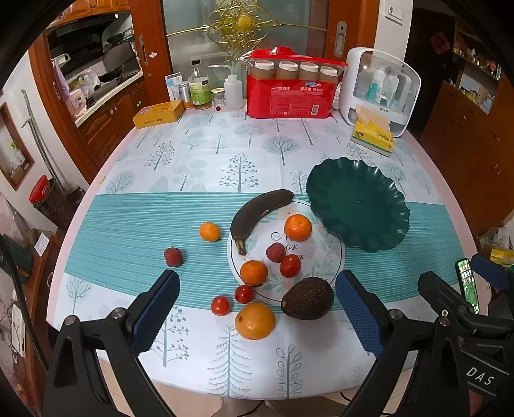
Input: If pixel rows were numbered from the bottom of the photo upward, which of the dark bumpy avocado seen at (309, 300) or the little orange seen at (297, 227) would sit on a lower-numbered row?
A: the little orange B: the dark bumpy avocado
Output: B: the dark bumpy avocado
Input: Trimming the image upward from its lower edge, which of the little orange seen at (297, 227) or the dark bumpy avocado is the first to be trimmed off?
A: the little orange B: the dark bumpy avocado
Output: B: the dark bumpy avocado
